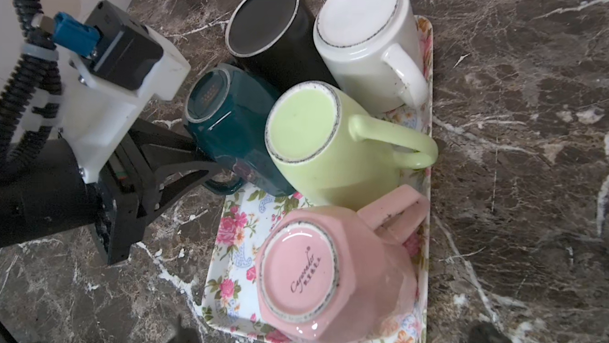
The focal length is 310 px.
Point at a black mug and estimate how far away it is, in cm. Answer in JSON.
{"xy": [269, 32], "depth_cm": 25.7}
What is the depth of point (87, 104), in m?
0.173
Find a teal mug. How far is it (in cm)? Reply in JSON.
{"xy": [232, 99], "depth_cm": 23.2}
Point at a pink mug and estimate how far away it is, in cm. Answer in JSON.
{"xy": [335, 271], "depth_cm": 14.8}
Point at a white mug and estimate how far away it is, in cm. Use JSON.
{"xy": [365, 38], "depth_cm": 23.0}
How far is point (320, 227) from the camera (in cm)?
16.0
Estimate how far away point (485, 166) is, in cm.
24.7
